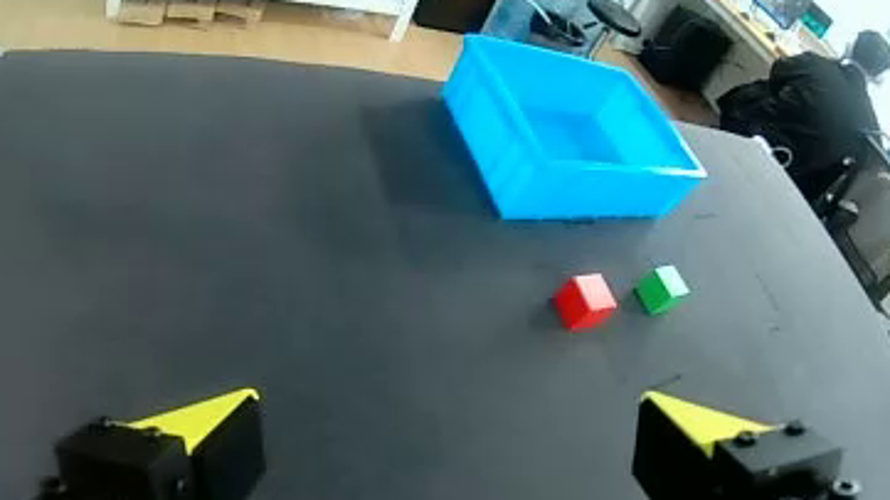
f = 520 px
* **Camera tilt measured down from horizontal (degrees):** 45 degrees
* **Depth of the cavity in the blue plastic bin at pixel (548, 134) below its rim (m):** 0.07 m
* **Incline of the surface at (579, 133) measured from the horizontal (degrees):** 3 degrees
